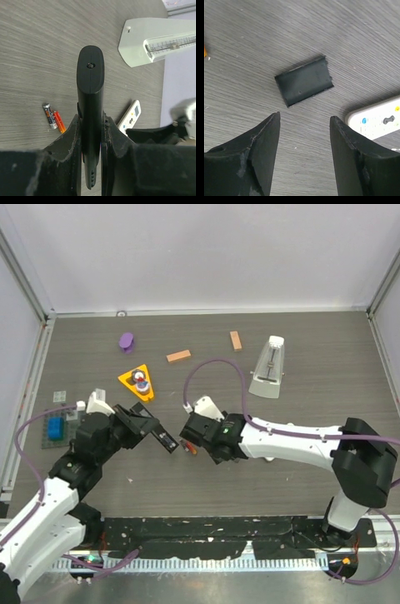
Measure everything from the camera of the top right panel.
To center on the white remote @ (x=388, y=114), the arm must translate right.
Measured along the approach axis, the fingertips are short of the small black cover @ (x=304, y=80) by 2.4 inches.
